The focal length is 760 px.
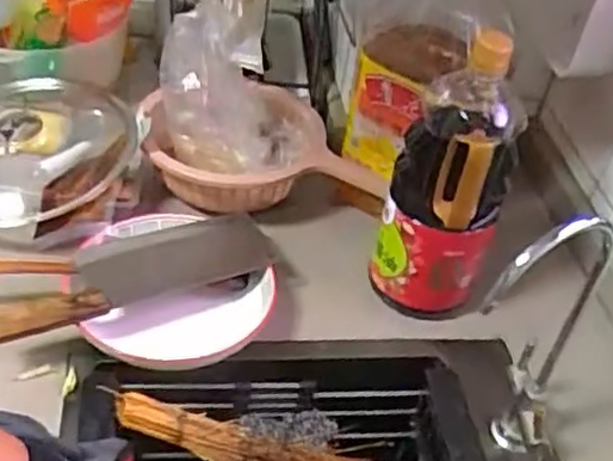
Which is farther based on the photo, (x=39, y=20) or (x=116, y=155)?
(x=39, y=20)

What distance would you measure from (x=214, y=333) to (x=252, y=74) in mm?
366

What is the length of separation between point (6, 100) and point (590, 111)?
0.646 meters

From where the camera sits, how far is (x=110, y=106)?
36.01 inches

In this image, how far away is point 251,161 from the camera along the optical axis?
86.4 cm

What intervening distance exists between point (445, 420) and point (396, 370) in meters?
0.069

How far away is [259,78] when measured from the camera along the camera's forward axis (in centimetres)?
98.3

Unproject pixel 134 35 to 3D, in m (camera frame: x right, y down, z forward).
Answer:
(-0.265, -0.296, 1.162)

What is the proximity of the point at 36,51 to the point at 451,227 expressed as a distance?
0.545m

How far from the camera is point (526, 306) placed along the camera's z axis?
807 millimetres

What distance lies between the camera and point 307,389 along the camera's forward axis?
0.755 m

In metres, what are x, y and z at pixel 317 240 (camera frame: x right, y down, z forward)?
(0.012, 0.013, 0.881)

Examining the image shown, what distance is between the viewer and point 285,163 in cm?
88.1

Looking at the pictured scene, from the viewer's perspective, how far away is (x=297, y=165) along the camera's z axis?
877 millimetres

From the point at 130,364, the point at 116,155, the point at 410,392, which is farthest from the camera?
the point at 116,155

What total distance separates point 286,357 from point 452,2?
419mm

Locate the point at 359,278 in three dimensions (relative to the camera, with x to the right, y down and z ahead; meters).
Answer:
(0.057, 0.055, 0.841)

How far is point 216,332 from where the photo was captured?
0.770 m

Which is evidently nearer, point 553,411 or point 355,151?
point 553,411

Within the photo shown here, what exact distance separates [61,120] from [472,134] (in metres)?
0.527

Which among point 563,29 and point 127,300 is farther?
point 563,29

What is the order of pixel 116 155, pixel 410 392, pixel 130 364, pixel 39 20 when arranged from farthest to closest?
pixel 39 20 → pixel 116 155 → pixel 410 392 → pixel 130 364

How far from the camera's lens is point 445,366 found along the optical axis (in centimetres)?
77.0
